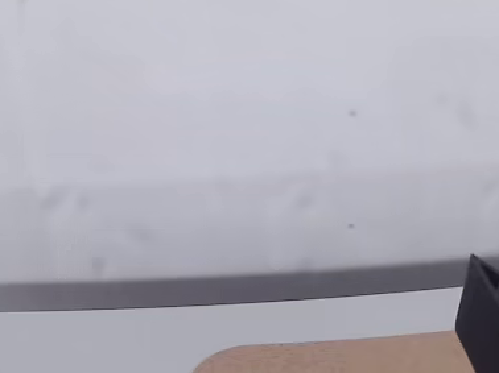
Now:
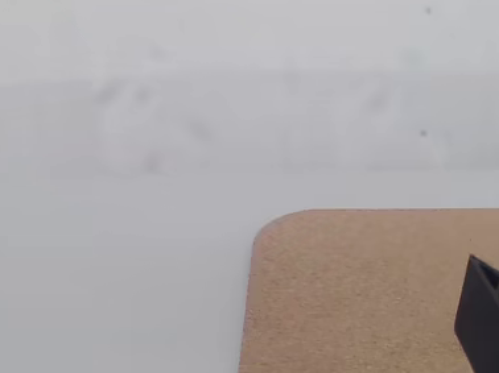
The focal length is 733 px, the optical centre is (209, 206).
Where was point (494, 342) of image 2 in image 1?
on the gripper
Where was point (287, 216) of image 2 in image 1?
[218, 354]
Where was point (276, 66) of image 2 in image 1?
[208, 174]
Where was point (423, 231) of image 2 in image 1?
[339, 363]
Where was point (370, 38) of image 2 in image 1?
[297, 145]
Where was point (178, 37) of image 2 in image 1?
[115, 150]
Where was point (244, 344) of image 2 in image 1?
out of view
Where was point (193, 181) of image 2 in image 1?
[133, 319]
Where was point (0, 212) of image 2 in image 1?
out of view
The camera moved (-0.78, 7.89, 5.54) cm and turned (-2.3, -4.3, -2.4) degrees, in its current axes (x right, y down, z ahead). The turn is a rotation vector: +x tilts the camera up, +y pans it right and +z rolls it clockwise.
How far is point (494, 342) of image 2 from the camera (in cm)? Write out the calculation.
Match in image 1: it moves with the camera, so can't triangulate
Depth by eye ≈ 11.6 cm
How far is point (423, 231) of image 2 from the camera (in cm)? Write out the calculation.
Match in image 1: (339, 363)
Lens distortion: too large to triangulate
Depth by eye ≈ 43.1 cm
